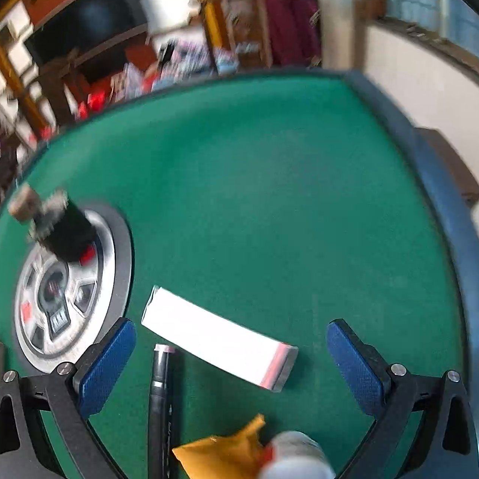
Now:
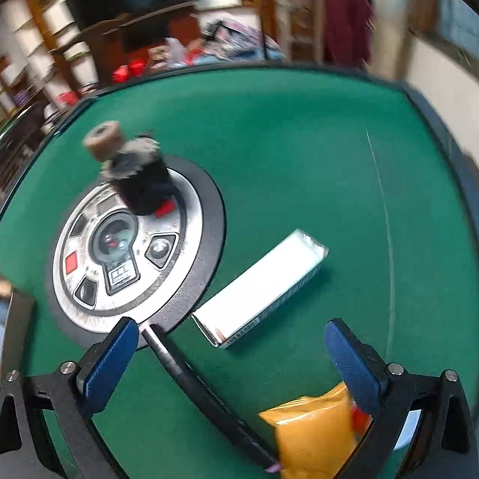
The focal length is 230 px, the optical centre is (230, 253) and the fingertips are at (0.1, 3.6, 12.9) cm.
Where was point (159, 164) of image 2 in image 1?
[77, 217]
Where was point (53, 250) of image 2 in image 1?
[14, 300]
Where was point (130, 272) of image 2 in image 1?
[64, 318]
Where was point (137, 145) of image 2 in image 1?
[52, 204]
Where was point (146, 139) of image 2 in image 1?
[62, 194]
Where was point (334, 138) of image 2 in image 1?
[258, 147]
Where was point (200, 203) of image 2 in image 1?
[113, 246]
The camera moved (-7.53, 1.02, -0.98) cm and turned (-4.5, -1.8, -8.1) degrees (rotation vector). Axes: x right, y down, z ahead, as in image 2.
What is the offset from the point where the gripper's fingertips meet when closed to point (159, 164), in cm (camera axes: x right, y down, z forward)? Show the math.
Same point in image 1: (77, 217)
Lens distortion: too large to triangulate
Depth: about 19.9 cm
Right of the camera: about -6.7 cm
Down from the camera: about -8.4 cm
From the fingertips = (right, down, depth) - fingertips = (-6.7, -8.4, 19.9) - (0.1, 3.6, 12.9) = (-6.8, -12.0, 7.0) cm
Is that point where the fingertips would close? no
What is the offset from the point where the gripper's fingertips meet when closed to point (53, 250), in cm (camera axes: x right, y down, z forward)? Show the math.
Same point in image 1: (14, 300)
Lens distortion: too large to triangulate
Depth: about 23.3 cm
Right of the camera: about -23.0 cm
Down from the camera: about -0.3 cm
From the fingertips = (right, down, depth) - fingertips = (-23.0, -0.3, 23.3) - (0.1, 3.6, 12.9) = (-23.1, -3.9, 10.4) cm
Is that point where the fingertips would close? no
